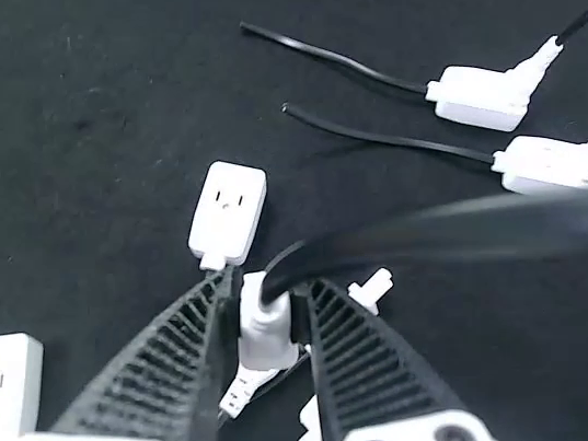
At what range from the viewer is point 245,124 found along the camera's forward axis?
0.975 ft

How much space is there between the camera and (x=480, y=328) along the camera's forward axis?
0.244 metres

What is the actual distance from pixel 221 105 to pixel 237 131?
2.2 cm

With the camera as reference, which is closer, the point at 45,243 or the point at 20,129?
the point at 45,243

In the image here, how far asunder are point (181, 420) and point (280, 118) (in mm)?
236

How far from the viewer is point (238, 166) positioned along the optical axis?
0.260 meters

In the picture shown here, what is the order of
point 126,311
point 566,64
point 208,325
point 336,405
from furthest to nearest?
point 566,64 > point 126,311 > point 208,325 > point 336,405

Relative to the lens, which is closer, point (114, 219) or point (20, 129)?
point (114, 219)

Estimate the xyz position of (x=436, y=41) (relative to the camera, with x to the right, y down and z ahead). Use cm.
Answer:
(9.5, -12.0, 33.0)

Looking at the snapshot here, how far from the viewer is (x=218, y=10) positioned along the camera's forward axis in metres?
0.339

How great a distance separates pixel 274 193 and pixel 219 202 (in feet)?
0.121

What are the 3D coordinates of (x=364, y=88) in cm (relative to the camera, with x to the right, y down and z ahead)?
(4.4, -8.3, 31.1)

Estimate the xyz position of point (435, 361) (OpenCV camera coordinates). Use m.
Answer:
(0.067, 0.067, 0.237)

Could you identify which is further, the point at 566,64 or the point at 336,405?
the point at 566,64

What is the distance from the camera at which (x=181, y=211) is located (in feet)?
0.887

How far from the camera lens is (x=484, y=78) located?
29.1cm

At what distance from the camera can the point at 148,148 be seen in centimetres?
28.8

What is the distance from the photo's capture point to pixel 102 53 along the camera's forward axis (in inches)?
12.59

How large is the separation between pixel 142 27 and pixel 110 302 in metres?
0.188

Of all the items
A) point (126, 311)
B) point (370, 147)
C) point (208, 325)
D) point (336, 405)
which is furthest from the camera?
point (370, 147)

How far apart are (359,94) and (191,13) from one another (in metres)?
0.130

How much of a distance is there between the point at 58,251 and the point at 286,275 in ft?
0.672

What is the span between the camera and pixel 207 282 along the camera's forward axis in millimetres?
125
